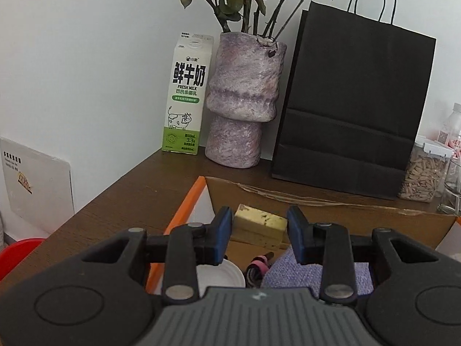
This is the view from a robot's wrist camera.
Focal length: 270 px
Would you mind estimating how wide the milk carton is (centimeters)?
7.0 centimeters
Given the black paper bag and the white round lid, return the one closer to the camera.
The white round lid
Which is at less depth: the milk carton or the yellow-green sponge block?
The yellow-green sponge block
